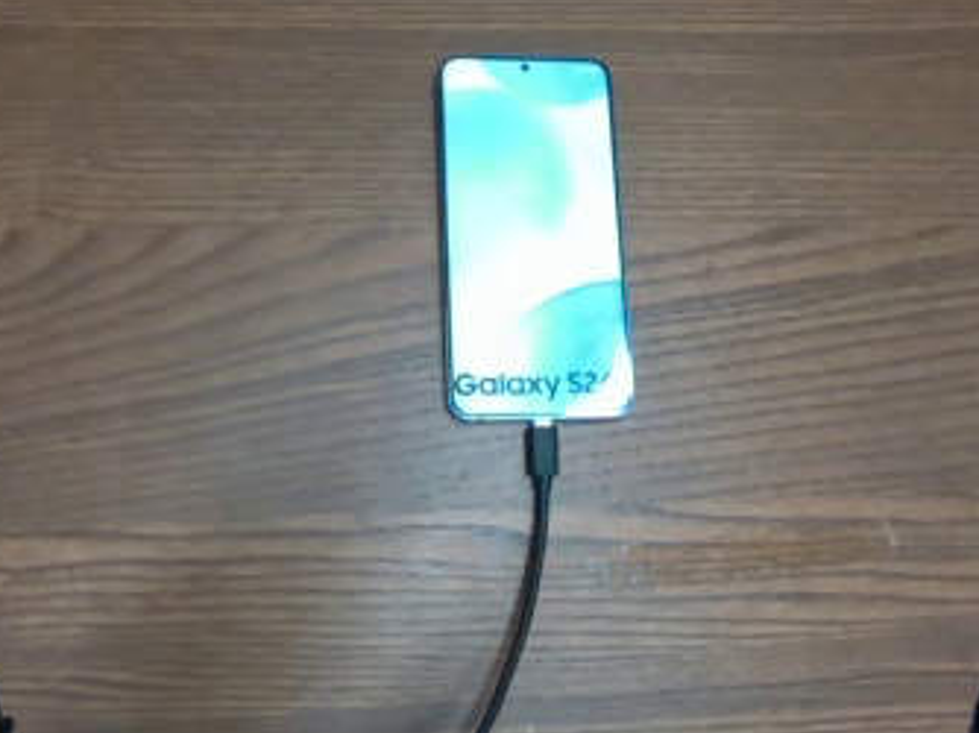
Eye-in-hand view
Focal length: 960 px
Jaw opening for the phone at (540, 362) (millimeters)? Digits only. 74
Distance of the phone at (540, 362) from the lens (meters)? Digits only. 0.386
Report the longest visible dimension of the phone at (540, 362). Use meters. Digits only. 0.158
